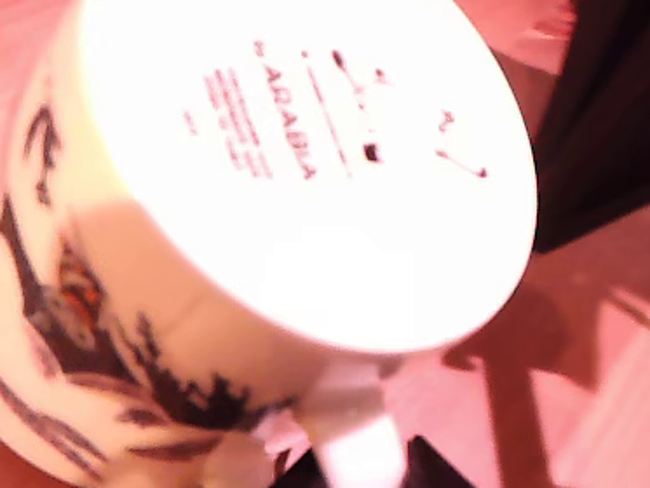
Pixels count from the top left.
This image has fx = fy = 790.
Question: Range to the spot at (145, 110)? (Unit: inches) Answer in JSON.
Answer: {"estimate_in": 3.5}

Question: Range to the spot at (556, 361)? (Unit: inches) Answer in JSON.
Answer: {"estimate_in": 7.9}

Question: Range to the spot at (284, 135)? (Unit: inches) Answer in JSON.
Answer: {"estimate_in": 3.8}

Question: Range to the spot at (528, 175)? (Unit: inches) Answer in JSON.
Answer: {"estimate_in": 4.7}

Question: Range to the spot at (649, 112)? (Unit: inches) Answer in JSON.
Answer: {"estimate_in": 6.5}

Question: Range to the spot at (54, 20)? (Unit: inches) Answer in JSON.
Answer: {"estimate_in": 8.8}

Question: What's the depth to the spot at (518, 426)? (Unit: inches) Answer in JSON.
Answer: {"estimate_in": 7.3}

